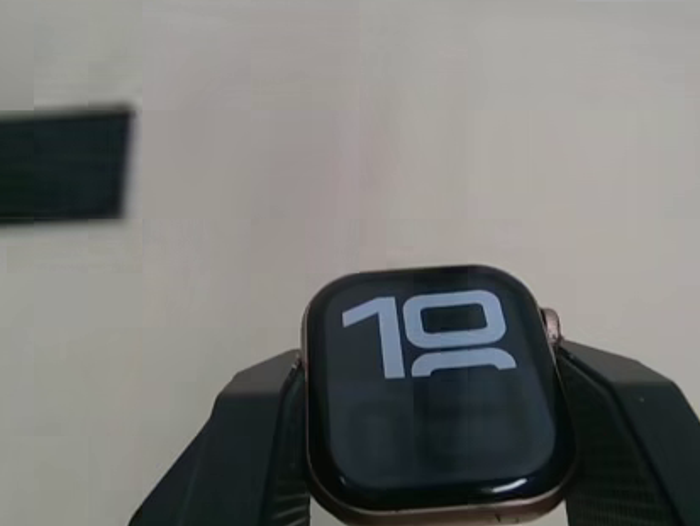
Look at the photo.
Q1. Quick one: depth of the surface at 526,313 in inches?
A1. about 3.7 in

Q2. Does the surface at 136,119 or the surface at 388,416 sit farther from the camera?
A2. the surface at 136,119

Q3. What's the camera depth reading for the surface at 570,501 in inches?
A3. about 3.5 in

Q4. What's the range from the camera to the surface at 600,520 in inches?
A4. about 3.0 in

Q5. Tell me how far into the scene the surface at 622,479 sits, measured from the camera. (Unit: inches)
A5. about 2.7 in

